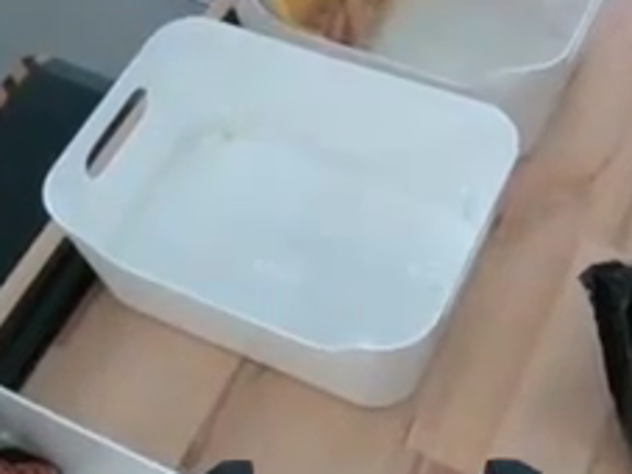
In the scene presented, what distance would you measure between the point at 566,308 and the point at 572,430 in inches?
2.72

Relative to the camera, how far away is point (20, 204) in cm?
158.8

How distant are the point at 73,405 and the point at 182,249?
10.6 cm

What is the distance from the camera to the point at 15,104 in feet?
5.653

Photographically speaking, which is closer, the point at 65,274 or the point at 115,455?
the point at 115,455

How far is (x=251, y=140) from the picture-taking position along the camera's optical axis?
0.540m

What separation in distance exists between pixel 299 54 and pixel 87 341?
18.7cm

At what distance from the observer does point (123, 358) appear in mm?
473

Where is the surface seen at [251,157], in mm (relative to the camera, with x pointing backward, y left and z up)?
(-536, 38, 45)

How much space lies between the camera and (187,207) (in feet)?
1.709

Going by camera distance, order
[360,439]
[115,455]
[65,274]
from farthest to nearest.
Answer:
1. [65,274]
2. [360,439]
3. [115,455]

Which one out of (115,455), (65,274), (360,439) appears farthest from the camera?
(65,274)

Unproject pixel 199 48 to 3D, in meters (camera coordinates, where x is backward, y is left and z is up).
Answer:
(-0.492, 0.063, 0.098)

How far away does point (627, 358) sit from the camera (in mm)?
404

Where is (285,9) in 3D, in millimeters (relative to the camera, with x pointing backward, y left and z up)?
(-497, 17, 119)

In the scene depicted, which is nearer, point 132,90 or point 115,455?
point 115,455

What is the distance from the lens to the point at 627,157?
52.5 cm

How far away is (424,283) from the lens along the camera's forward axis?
1.567 feet

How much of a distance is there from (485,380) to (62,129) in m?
1.375

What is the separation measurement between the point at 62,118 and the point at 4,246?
0.945 feet

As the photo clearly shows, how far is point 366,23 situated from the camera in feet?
1.816

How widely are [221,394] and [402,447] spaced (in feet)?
0.316
